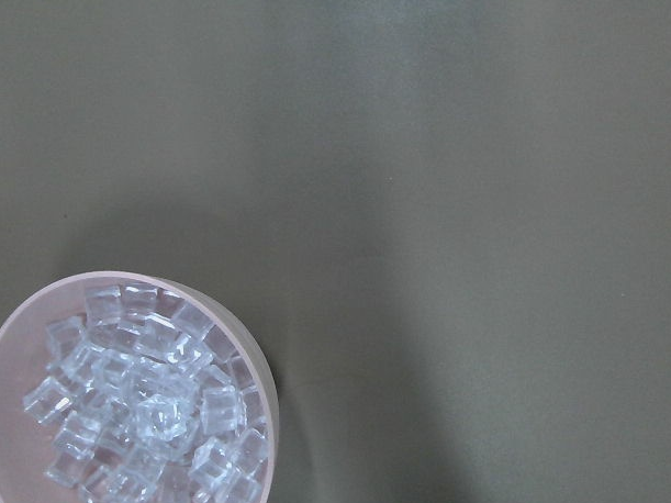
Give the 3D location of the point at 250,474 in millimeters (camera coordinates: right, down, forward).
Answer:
(-54, 143, 324)

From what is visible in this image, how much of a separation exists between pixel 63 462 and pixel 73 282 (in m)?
0.141

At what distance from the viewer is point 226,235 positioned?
1.275 feet

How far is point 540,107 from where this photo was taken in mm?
345

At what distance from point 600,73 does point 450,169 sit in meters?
0.114

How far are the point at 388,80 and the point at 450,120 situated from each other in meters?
0.053

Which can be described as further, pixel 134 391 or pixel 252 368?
pixel 134 391

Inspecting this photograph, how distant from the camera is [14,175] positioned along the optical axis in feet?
1.369

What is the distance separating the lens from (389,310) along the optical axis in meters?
0.370

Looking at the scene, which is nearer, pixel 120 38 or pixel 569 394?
pixel 569 394

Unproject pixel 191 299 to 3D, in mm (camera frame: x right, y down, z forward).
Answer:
(-84, 28, 295)

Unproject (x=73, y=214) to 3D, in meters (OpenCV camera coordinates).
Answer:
(-0.213, -0.030, 0.410)

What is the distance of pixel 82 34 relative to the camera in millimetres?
400

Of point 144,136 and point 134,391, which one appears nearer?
point 134,391

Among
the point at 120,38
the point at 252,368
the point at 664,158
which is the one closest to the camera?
the point at 252,368

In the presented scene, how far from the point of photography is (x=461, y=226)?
358mm

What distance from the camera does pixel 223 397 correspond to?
0.336m

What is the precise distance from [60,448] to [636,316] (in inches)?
16.04

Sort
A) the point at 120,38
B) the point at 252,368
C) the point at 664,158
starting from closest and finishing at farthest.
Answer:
the point at 252,368 < the point at 664,158 < the point at 120,38

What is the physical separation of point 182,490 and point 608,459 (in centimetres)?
29.4

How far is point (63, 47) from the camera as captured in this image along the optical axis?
15.87 inches

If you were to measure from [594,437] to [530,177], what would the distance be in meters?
0.185

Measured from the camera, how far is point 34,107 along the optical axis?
0.410m
